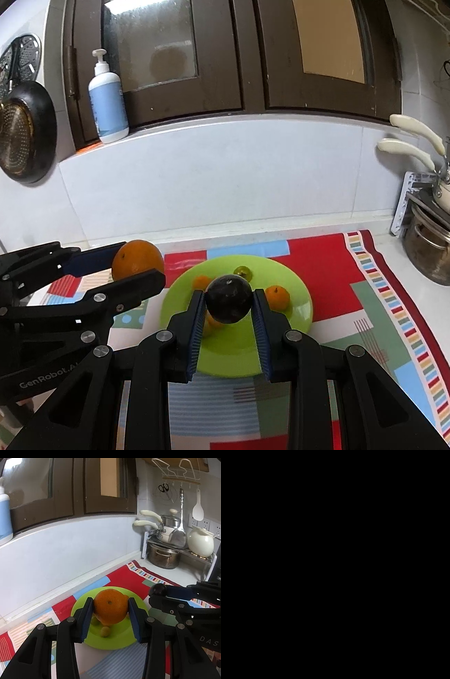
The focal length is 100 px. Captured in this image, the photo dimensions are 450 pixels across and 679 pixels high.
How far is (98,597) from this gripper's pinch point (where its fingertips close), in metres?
0.03

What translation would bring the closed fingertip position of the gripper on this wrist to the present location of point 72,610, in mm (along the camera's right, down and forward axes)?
(-112, 82, 146)

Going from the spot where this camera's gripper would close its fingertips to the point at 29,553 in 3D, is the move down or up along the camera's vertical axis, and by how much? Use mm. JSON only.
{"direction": "up", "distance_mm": 83}

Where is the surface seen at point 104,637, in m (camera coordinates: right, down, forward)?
(-0.015, 0.168, 0.217)

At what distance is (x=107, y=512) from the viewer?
41.5 cm

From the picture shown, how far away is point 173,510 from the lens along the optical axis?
0.41m

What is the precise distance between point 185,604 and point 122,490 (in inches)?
22.72

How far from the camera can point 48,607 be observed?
278mm

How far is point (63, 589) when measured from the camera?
316 mm

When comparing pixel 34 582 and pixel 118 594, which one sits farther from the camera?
pixel 34 582

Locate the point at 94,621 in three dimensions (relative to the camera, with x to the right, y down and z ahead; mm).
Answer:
(-44, 142, 252)

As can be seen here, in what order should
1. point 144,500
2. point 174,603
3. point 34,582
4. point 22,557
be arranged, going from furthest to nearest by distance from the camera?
point 144,500, point 34,582, point 22,557, point 174,603

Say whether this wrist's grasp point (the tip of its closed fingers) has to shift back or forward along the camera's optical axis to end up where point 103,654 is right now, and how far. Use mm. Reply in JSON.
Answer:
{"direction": "forward", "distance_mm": 55}

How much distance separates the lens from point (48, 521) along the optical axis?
0.27 m

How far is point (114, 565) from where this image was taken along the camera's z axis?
45.8cm

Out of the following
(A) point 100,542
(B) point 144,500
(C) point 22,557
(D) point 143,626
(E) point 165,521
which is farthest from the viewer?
(B) point 144,500

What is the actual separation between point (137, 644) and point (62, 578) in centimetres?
29.3

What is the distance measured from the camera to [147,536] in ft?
1.73

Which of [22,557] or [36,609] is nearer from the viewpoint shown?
[22,557]

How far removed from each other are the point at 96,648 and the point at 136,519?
1.781 feet

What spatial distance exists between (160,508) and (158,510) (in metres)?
0.02

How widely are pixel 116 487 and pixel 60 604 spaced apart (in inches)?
22.25

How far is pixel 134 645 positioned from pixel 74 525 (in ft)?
1.20

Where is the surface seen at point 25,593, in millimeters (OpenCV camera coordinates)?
(-251, 70, 224)

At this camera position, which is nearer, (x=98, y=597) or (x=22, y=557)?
(x=98, y=597)

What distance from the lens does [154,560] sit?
0.53 metres

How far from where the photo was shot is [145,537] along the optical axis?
0.53 m
